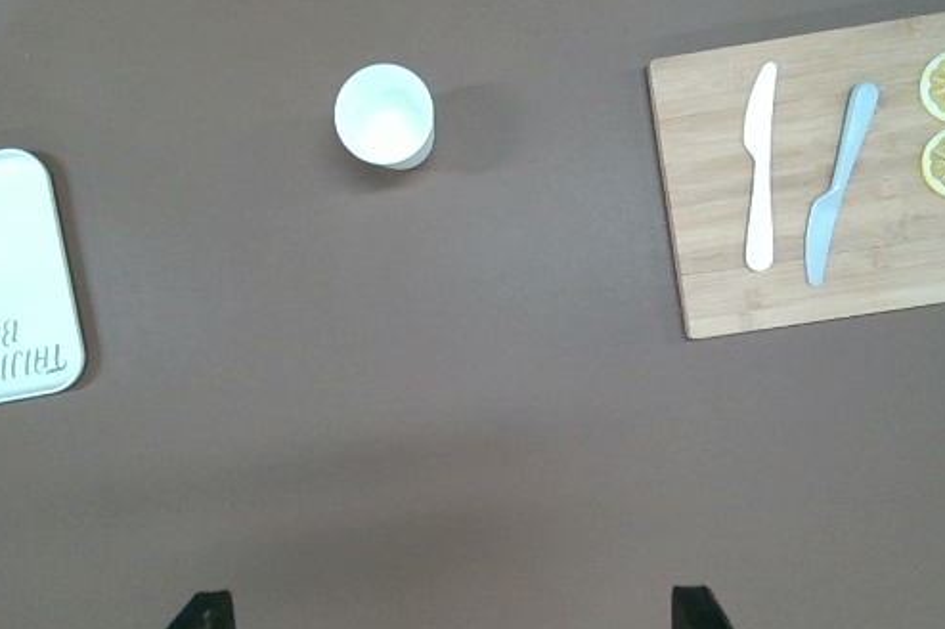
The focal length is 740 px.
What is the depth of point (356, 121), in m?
0.592
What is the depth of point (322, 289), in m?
0.654
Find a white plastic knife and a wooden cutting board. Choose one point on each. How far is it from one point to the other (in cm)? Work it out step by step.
White plastic knife: pixel (758, 117), depth: about 61.6 cm
Wooden cutting board: pixel (911, 247), depth: about 61.8 cm
Difference across the image: about 16.9 cm
Depth difference = 61.8 - 61.6 = 0.2 cm
Straight-line distance = sqrt(difference across the image^2 + depth difference^2) = sqrt(16.9^2 + 0.2^2) = 16.9 cm
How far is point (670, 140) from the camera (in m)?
0.623
